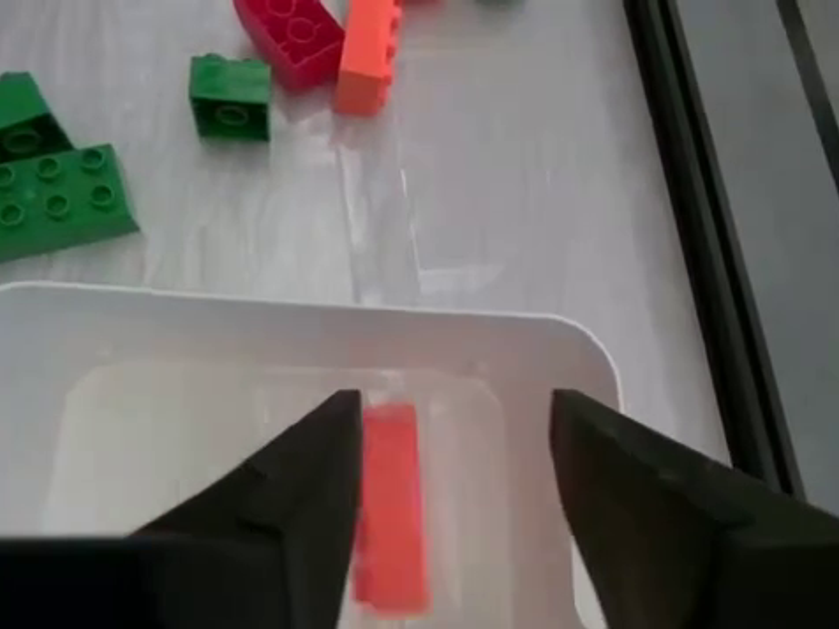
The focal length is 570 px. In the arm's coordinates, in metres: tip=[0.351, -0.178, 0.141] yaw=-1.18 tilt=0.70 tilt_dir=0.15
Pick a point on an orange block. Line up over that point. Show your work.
Orange block: pixel (353, 103)
Going straight down, the gripper lands at: (363, 463)
Gap right in the picture ≈ -0.013 m
Gap up in the picture ≈ 0.163 m
Picture right, in the arm's axes = (cos(yaw), sin(yaw)) = (cos(-1.18), sin(-1.18)) = (0.381, -0.925)
Picture up, in the arm's axes = (-sin(yaw), cos(yaw)) = (0.925, 0.381)
Move = gap right × picture right + gap up × picture up = -0.013 × (0.381, -0.925) + 0.163 × (0.925, 0.381) = (0.146, 0.074) m
Target = tip + move = (0.351, -0.178) + (0.146, 0.074) = (0.497, -0.104) m
Length of the move = √(0.146² + 0.074²) = 0.164 m
Lined up to begin with (within 0.02 m)? 0.164 ≥ 0.02, so no
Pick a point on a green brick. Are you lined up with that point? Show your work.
Green brick: pixel (231, 85)
Going straight down, the gripper lands at: (363, 463)
Gap right in the picture ≈ -0.065 m
Gap up in the picture ≈ 0.149 m
Picture right, in the arm's axes = (cos(yaw), sin(yaw)) = (cos(-1.18), sin(-1.18)) = (0.381, -0.925)
Picture up, in the arm's axes = (-sin(yaw), cos(yaw)) = (0.925, 0.381)
Move = gap right × picture right + gap up × picture up = -0.065 × (0.381, -0.925) + 0.149 × (0.925, 0.381) = (0.113, 0.117) m
Target = tip + move = (0.351, -0.178) + (0.113, 0.117) = (0.464, -0.061) m
Length of the move = √(0.113² + 0.117²) = 0.163 m
Lined up (within 0.02 m)? 0.163 ≥ 0.02, so no
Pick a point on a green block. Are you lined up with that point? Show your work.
Green block: pixel (36, 205)
Going straight down, the gripper lands at: (363, 463)
Gap right in the picture ≈ -0.134 m
Gap up in the picture ≈ 0.092 m
Picture right, in the arm's axes = (cos(yaw), sin(yaw)) = (cos(-1.18), sin(-1.18)) = (0.381, -0.925)
Picture up, in the arm's axes = (-sin(yaw), cos(yaw)) = (0.925, 0.381)
Move = gap right × picture right + gap up × picture up = -0.134 × (0.381, -0.925) + 0.092 × (0.925, 0.381) = (0.034, 0.159) m
Target = tip + move = (0.351, -0.178) + (0.034, 0.159) = (0.385, -0.019) m
Length of the move = √(0.034² + 0.159²) = 0.163 m
Lined up (within 0.02 m)? 0.163 ≥ 0.02, so no
